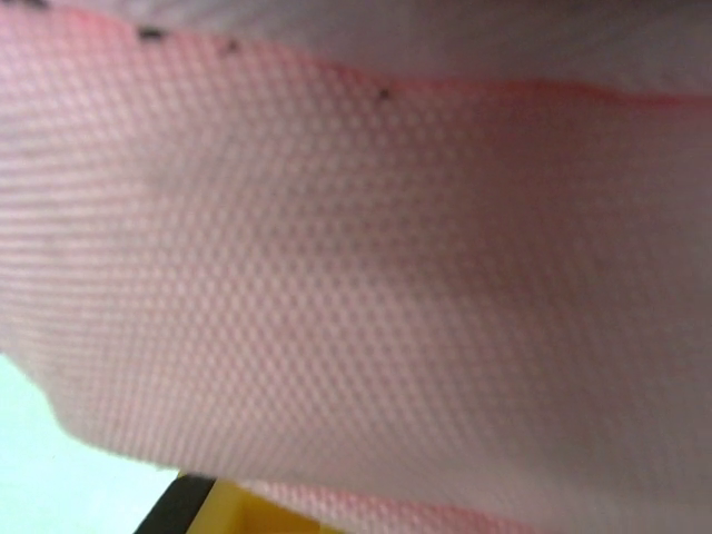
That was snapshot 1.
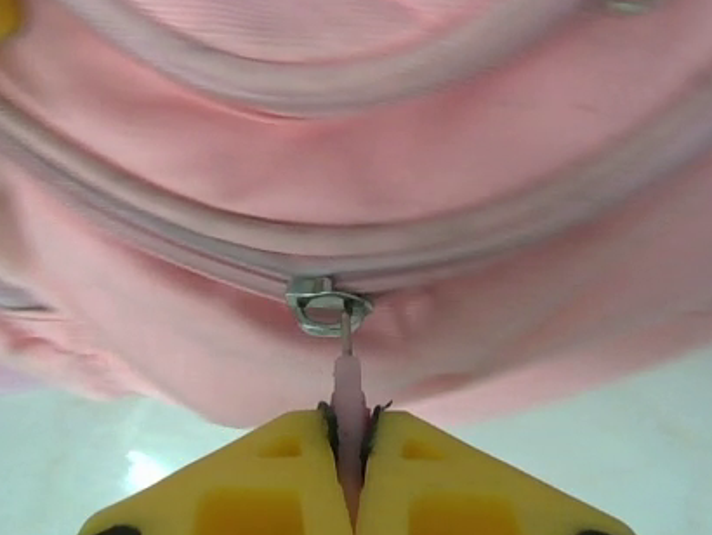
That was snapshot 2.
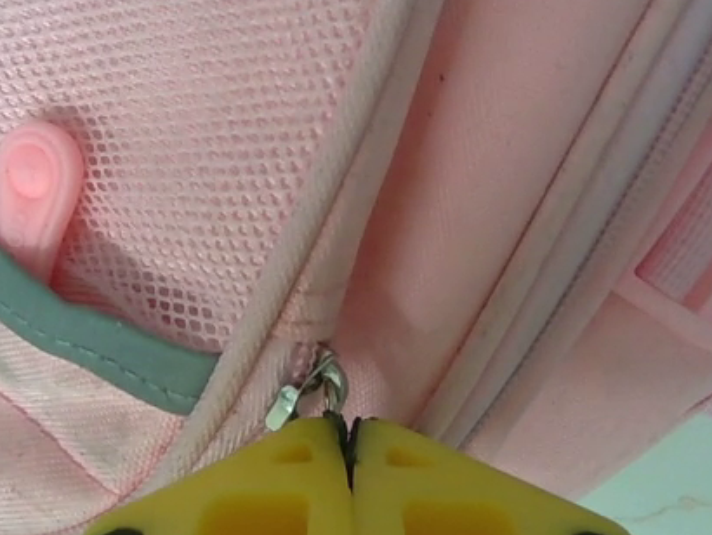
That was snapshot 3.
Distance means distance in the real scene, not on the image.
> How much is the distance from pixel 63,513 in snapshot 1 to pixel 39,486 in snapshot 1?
16 millimetres.
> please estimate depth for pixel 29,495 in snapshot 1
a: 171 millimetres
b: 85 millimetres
a
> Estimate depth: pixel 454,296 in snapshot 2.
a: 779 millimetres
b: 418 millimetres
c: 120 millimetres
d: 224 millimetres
c
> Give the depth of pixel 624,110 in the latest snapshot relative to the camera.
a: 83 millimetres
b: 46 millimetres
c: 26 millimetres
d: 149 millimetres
a
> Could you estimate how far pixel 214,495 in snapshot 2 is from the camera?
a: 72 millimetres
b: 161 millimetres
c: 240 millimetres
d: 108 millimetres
a
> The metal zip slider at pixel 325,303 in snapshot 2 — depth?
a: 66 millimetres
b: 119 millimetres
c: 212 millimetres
b
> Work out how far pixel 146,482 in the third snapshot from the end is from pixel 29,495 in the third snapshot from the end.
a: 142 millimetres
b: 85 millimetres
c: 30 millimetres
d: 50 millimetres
d
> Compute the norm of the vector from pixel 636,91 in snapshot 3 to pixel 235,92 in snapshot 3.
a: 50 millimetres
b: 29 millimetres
a
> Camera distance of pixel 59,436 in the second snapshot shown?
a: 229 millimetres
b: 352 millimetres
a
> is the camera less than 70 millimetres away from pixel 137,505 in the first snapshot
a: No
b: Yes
a
